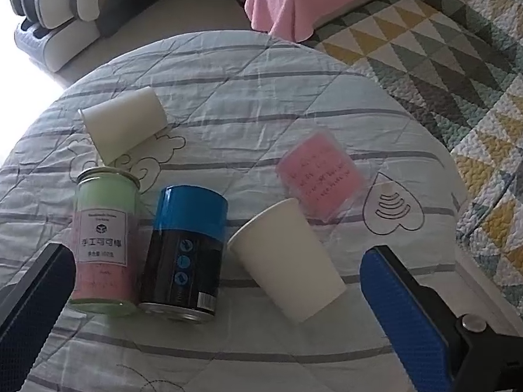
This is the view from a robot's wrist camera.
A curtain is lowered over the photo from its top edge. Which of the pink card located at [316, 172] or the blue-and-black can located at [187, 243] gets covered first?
the pink card
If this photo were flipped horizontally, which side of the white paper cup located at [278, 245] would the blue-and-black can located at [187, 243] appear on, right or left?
right
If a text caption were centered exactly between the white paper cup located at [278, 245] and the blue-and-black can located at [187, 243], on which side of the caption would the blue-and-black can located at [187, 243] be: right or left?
left
